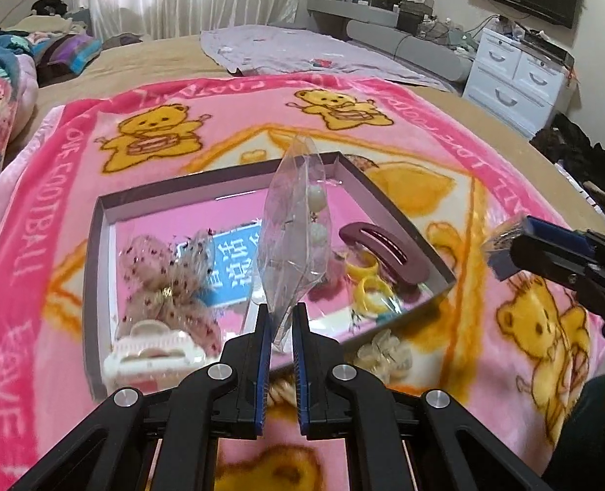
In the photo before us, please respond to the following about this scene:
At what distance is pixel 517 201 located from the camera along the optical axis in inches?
17.47

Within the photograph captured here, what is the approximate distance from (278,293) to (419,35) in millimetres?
2412

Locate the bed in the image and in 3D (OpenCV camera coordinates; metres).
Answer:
(163, 58), at (-0.493, -0.689, 0.862)

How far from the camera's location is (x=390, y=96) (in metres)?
0.696

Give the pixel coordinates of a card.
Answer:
[232,268]

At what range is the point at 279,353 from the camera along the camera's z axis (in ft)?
0.644

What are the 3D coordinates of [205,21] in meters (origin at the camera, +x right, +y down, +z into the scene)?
(-0.786, -1.927, 1.963)

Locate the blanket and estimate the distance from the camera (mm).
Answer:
(36, 204), 297 mm

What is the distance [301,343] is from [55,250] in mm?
327

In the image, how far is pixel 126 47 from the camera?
3.493 ft

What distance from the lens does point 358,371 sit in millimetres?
80

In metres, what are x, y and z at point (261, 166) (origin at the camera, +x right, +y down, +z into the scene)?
(-0.048, -0.094, 0.348)

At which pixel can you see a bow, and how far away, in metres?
(171, 280), 0.225 metres

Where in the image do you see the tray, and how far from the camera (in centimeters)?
(97, 244), 24.5 centimeters

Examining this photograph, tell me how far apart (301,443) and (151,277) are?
0.559 feet

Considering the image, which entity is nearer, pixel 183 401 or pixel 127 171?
pixel 183 401

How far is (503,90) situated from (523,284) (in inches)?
59.58

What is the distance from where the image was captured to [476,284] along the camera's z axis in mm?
300

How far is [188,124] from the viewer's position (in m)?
0.476

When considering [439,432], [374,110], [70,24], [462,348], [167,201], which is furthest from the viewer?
[70,24]

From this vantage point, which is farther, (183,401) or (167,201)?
(167,201)

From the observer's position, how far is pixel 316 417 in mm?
67
